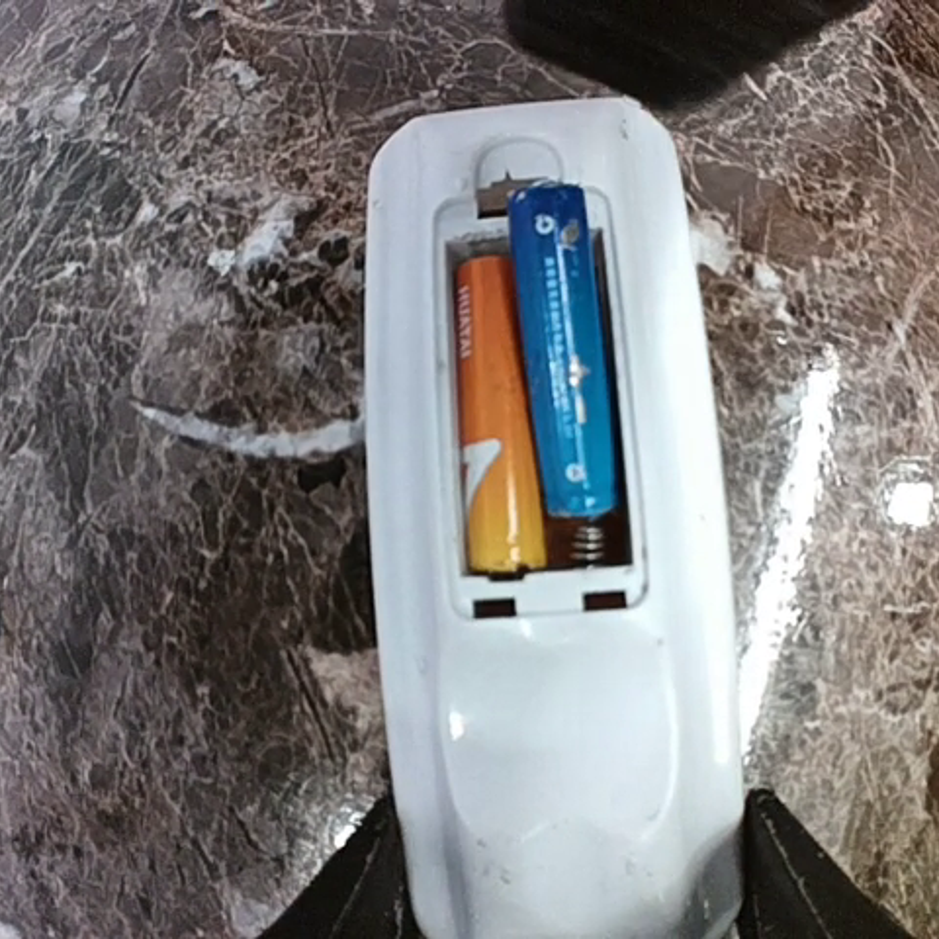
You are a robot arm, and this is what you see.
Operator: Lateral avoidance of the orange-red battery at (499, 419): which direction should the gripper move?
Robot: right
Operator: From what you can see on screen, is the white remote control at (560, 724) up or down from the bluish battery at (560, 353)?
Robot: down
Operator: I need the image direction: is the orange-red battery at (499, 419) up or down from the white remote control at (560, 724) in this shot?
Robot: up
